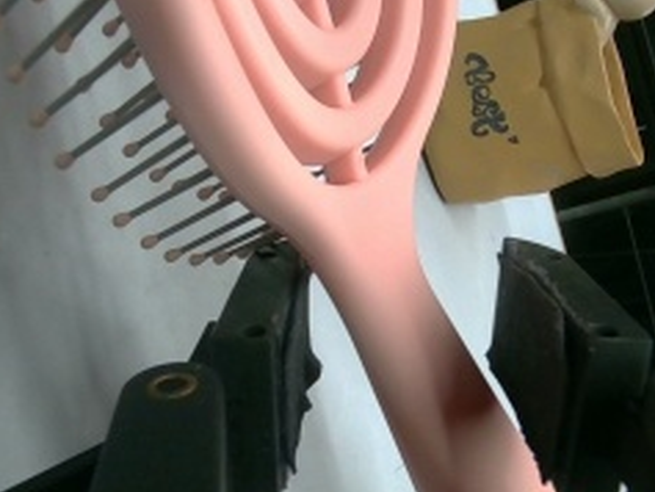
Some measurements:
How far away does the spot at <4, 385> sit from the point where this was shot? No need to be exact. Don't use digits. Answer: four inches
How far is the spot at <4, 385> to the spot at <122, 67>? No need to be exact. Don't use digits. Answer: three inches
Give the 3D distance separating the spot at <181, 219> and the spot at <211, 136>. No need to be exact. Don't use digits. Answer: three inches
Is it the case that the spot at <122, 67> is closer to the camera than the spot at <211, 136>? Answer: no
If I drew a straight line from the spot at <42, 125> to the spot at <584, 31>, how long would it be? No need to be exact. Don't use digits. Answer: seven inches
what is the distance from camera to the spot at <584, 31> minus the distance to the spot at <181, 219>
No need to be exact. Don't use digits. Answer: three inches
How far is the spot at <402, 73> from where the picture was taken? No need to be exact. Don't use digits. Answer: four inches
